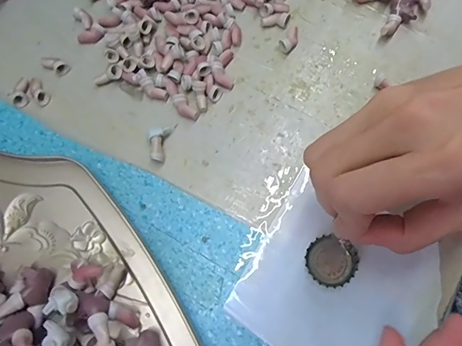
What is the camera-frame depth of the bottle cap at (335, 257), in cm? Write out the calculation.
Opposite edges: (305, 259), (359, 259)
Real size parallel to the image plane ≈ 3.1 cm
Size in the image = 359 − 305 = 54 px
Focal length ≈ 380 px
Distance from the camera = focal length × real size / size in the image = 380 × 3.1 / 54 = 21.8 cm
